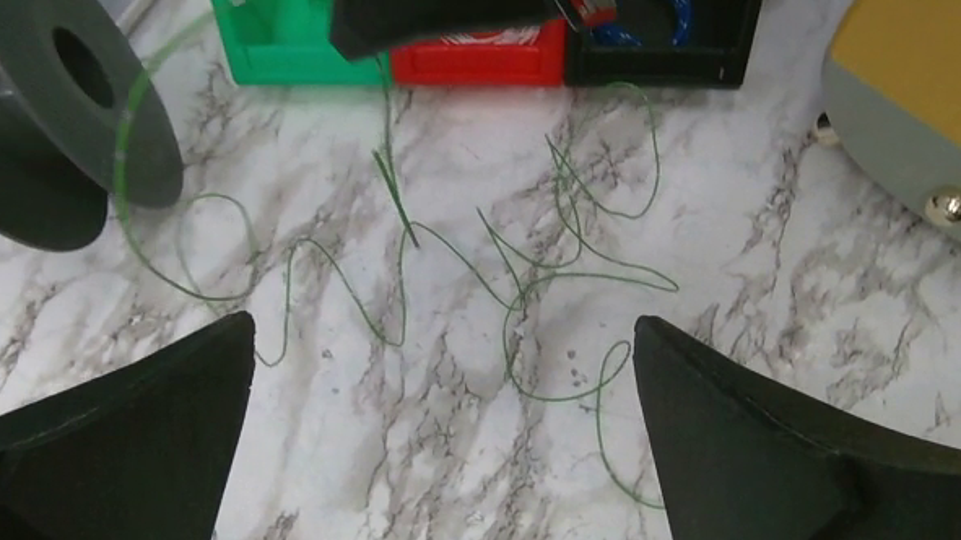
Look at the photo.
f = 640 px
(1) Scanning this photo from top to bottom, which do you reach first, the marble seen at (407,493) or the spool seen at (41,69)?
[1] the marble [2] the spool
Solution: [2] the spool
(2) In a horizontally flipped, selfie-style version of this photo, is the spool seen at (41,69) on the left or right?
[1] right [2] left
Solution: [1] right
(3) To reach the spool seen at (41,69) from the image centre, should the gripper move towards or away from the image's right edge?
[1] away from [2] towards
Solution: [1] away from
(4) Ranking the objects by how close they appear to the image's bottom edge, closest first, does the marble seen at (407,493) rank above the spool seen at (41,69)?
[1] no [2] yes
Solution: [2] yes
